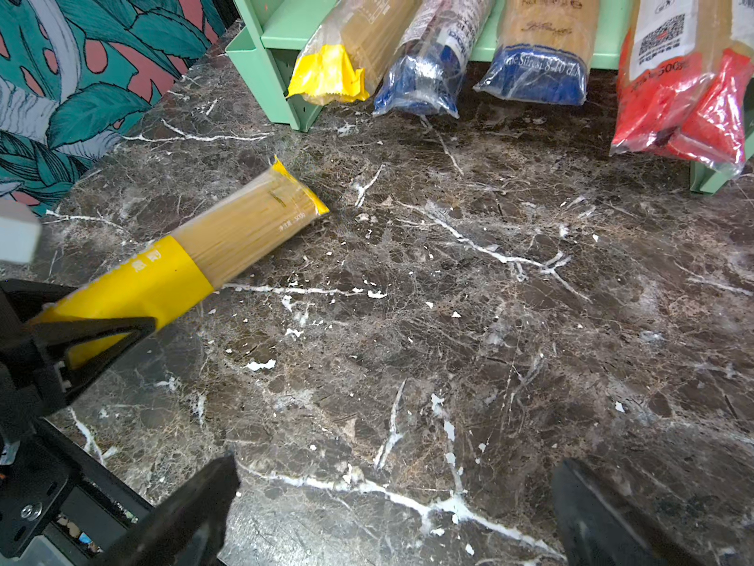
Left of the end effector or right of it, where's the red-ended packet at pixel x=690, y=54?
Right, I think.
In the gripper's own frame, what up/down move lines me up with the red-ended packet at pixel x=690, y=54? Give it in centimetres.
Shift 12.2 centimetres up.
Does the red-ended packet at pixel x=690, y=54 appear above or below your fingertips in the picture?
The red-ended packet at pixel x=690, y=54 appears above the fingertips in the picture.
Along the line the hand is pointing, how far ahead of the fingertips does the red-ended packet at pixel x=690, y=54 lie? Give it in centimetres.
Around 16.7 centimetres forward.
